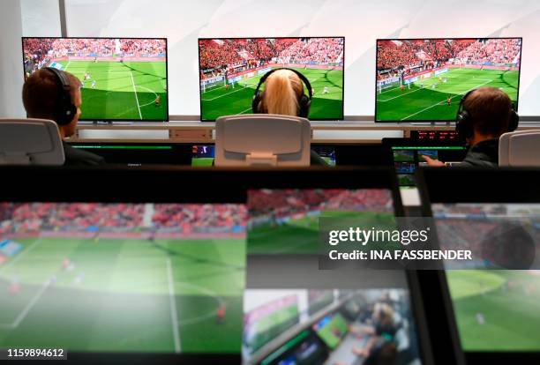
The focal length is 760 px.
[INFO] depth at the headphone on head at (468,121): 2.9 m
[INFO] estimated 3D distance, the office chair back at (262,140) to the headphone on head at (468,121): 0.8 m
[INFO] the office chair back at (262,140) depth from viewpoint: 2.6 m
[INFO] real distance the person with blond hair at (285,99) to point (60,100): 0.9 m
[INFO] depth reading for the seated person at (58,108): 2.9 m
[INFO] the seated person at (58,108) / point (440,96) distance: 2.1 m
